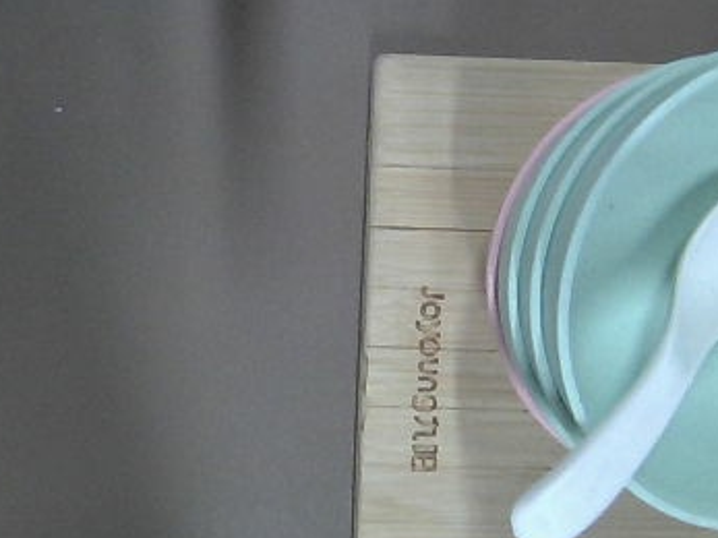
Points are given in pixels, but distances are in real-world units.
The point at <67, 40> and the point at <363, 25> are 0.117 m apart.
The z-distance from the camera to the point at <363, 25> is 0.385 m.
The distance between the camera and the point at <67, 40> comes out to 0.374 m.
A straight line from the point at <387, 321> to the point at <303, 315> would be 0.036 m long.
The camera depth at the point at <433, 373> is 0.375 m.
